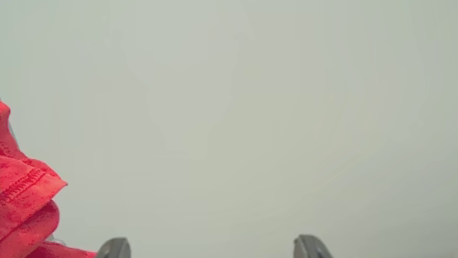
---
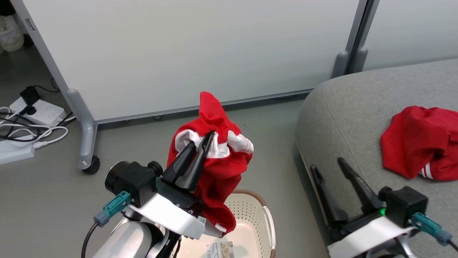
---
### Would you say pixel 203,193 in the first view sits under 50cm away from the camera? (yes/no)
No.

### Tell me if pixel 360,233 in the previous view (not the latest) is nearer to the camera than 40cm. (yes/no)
No.

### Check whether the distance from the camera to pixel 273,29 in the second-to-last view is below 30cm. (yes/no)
No.

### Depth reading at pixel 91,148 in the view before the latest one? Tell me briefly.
80.3cm, roughly.

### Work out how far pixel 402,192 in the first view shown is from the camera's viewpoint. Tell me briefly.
Depth: 74.7cm.

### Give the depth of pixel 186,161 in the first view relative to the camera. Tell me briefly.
78.5cm.

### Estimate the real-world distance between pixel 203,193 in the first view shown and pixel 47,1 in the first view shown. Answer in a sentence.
They're about 45.0cm apart.

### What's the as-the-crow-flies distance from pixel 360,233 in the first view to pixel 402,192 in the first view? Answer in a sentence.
That's roughly 11.2cm.

